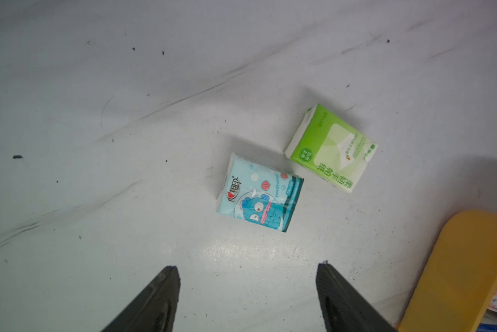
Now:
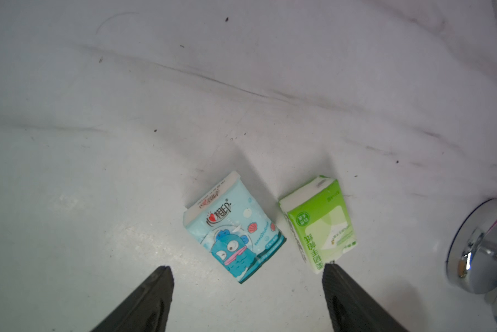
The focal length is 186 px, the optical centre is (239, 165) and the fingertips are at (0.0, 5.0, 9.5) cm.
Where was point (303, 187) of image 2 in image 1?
[298, 128]
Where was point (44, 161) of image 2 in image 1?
[122, 219]
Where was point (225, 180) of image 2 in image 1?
[229, 163]
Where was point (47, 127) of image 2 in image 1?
[112, 197]
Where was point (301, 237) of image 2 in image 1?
[315, 169]
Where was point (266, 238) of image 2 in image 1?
[283, 187]
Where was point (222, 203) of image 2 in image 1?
[231, 180]
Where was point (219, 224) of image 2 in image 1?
[238, 197]
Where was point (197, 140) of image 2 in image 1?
[195, 148]
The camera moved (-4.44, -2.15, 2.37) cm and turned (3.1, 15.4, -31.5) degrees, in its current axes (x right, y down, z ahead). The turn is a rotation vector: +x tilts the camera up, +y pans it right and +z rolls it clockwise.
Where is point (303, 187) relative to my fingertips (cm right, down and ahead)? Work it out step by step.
Match in image 1: (298, 128)
Lens distortion: small
With the camera's turn undone = (298, 128) rotated by (-3.1, -15.4, 31.5) degrees = (255, 161)
Shift in x = 255 − 303 = -48 px
Pixels from centre = 255 − 239 = 16 px
Depth = (focal length × move right − pixels from centre × move ahead) / shift = (186 × (-4.44) − 16 × 2.37) / (-48) = (-825.84 − 37.92) / (-48) = -863.76 / (-48) = 18.0 cm
Right of the camera ≈ 6.2 cm
Down from the camera ≈ 1.9 cm
From the fingertips = (right, down, depth) − fingertips = (6.2, 1.9, 18.0) − (0.0, 5.0, 9.5) = (6.2, -3.1, 8.5) cm
If I closed now, would that point be between the fingertips? no
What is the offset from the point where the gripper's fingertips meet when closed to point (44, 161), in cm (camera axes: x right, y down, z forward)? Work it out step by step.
Match in image 1: (122, 219)
Lens distortion: small, but non-square pixels can throw off triangulation
Depth by eye ≈ 12.2 cm
Right of the camera = (x − centre x) × depth / focal length = (44 − 239) × 12.2 / 186 = -12.8 cm
Down from the camera = (y − centre y) × depth / focal length = (161 − 165) × 12.2 / 186 = -0.3 cm
From the fingertips = (right, down, depth) − fingertips = (-12.8, -0.3, 12.2) − (0.0, 5.0, 9.5) = (-12.8, -5.3, 2.7) cm
If I closed now, would that point be between the fingertips? no
